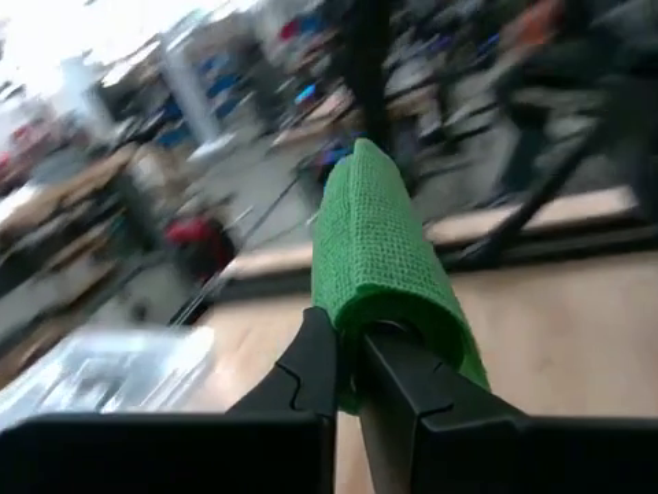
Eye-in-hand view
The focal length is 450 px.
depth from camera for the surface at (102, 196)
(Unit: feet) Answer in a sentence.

The distance between the lens and the surface at (102, 196) is 9.0 ft.

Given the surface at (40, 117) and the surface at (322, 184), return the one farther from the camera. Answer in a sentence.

For the surface at (40, 117) versus the surface at (322, 184), the deeper object is the surface at (40, 117).

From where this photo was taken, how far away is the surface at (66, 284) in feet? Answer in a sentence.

The camera sees the surface at (66, 284) at a depth of 8.2 ft.

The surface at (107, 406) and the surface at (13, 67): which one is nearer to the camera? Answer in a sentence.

Looking at the surface at (107, 406) and the surface at (13, 67), what sits nearer the lens is the surface at (107, 406).

